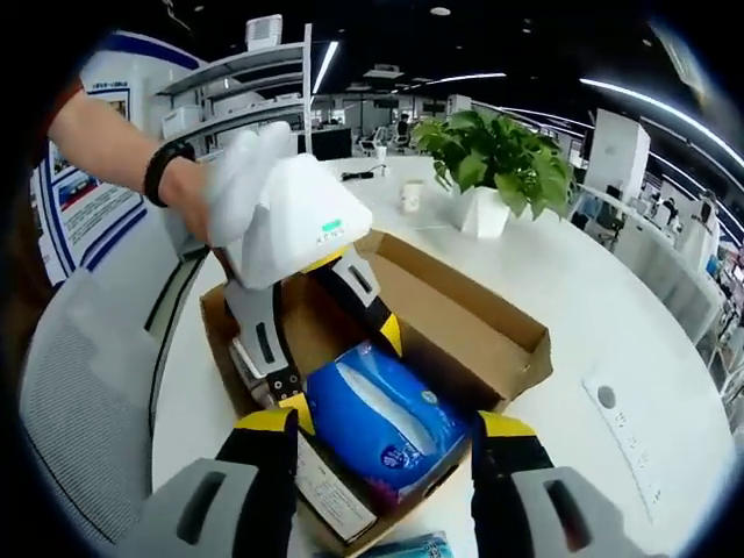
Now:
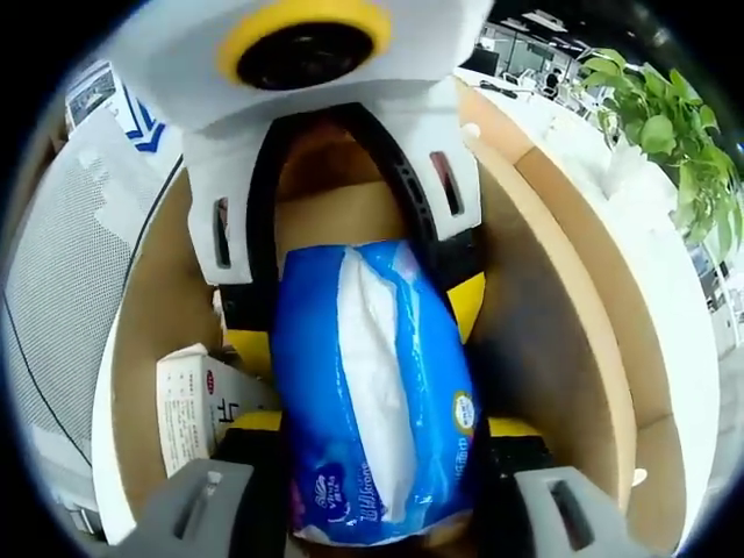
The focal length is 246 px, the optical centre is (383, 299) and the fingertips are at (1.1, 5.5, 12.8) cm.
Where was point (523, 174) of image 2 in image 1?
[384, 256]
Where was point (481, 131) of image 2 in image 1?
[354, 244]
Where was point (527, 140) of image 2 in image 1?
[378, 233]
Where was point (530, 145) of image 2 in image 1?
[381, 236]
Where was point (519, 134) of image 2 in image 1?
[372, 233]
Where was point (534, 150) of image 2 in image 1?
[385, 238]
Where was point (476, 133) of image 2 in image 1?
[353, 247]
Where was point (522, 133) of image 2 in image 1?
[374, 231]
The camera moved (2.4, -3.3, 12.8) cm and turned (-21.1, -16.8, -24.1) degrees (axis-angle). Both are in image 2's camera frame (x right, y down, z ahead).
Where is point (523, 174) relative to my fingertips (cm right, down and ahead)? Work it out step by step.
In image 1: (384, 256)
Lens distortion: too large to triangulate
Depth ≈ 20.0 cm
Right of the camera ≈ 14.5 cm
Down from the camera ≈ -12.9 cm
Offset = (right, down, depth) − fingertips = (14.5, -12.9, 20.0) − (1.1, 5.5, 12.8) = (13.4, -18.4, 7.2) cm
Between the fingers? no
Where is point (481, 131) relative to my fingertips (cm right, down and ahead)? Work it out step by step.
In image 1: (354, 244)
Lens distortion: too large to triangulate
Depth ≈ 16.8 cm
Right of the camera ≈ 8.7 cm
Down from the camera ≈ -14.9 cm
Offset = (right, down, depth) − fingertips = (8.7, -14.9, 16.8) − (1.1, 5.5, 12.8) = (7.6, -20.4, 4.0) cm
Between the fingers? no
